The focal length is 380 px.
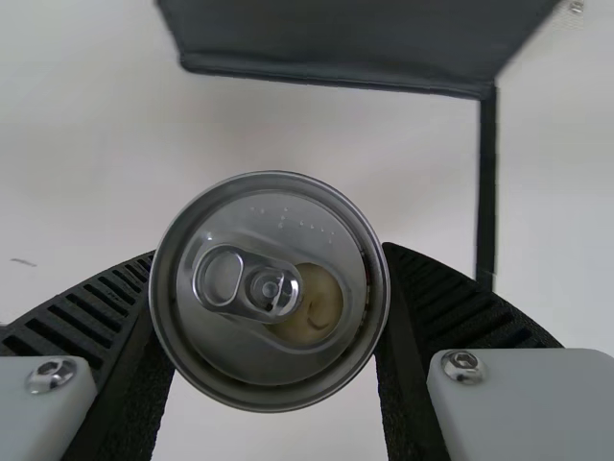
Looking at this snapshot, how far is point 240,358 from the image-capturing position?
3.47 inches

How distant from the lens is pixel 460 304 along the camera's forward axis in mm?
86

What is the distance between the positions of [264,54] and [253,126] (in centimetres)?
6.4

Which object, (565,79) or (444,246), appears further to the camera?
(565,79)

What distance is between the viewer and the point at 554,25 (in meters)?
0.371

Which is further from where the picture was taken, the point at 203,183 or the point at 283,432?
the point at 203,183

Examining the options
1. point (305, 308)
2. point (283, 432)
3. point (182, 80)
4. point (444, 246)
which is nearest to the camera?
point (305, 308)

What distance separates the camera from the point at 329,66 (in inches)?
13.54

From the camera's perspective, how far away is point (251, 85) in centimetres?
36.0

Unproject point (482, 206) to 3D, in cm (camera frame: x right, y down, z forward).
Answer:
(15.9, -2.1, 34.2)

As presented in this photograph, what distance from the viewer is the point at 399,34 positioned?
0.961ft

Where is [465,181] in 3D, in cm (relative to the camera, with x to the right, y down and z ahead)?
(14.5, -4.5, 34.6)

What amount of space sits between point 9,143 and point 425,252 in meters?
0.399

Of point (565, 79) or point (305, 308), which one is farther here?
point (565, 79)

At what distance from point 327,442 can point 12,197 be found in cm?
35.5

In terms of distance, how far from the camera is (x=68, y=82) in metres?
0.361

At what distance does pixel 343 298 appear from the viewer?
0.090 meters

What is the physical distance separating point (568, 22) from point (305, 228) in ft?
1.423

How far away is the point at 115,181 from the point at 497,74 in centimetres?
35.9

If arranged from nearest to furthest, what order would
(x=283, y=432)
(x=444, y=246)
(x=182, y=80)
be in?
(x=283, y=432), (x=444, y=246), (x=182, y=80)

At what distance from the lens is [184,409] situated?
313mm

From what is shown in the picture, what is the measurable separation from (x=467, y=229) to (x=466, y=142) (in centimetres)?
8.2

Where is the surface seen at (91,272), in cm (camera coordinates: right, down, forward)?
(-19.2, 3.8, 33.3)
